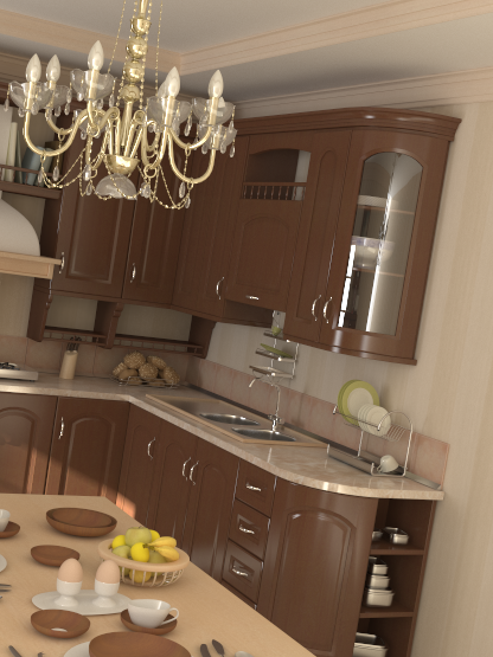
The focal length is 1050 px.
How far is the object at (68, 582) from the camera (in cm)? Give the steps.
Edges: (73, 557), (65, 605)
Physical size ≈ 11.1 cm
Size in the image = √((73 - 65)² + (605 - 557)²) = 49 px
Distance = focal length × physical size / size in the image = 1050 × 11.1 / 49 = 237.9 cm
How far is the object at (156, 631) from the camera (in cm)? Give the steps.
Edges: (120, 621), (177, 620)
Physical size ≈ 12.5 cm
Size in the image = √((177 - 120)² + (621 - 620)²) = 57 px
Distance = focal length × physical size / size in the image = 1050 × 12.5 / 57 = 230.3 cm
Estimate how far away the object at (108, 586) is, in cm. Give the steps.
Edges: (109, 560), (102, 606)
Physical size ≈ 10.9 cm
Size in the image = √((109 - 102)² + (606 - 560)²) = 47 px
Distance = focal length × physical size / size in the image = 1050 × 10.9 / 47 = 243.5 cm
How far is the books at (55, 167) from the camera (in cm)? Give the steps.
Edges: (57, 141), (55, 187)
Physical size ≈ 25.0 cm
Size in the image = √((57 - 55)² + (187 - 141)²) = 46 px
Distance = focal length × physical size / size in the image = 1050 × 25.0 / 46 = 570.7 cm
